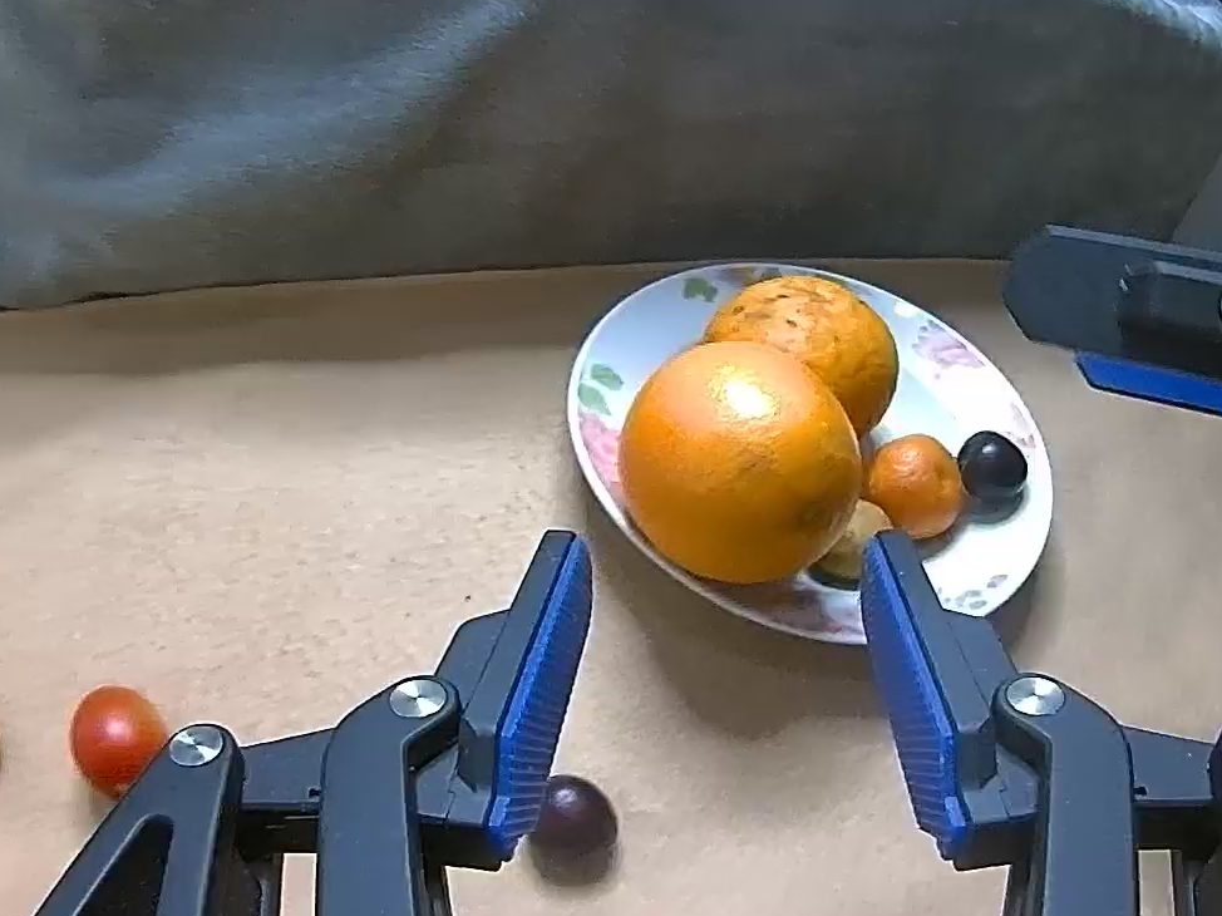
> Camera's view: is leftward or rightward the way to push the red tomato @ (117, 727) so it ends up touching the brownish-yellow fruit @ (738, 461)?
rightward
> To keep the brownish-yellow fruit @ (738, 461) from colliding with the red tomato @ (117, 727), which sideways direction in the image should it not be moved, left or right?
left
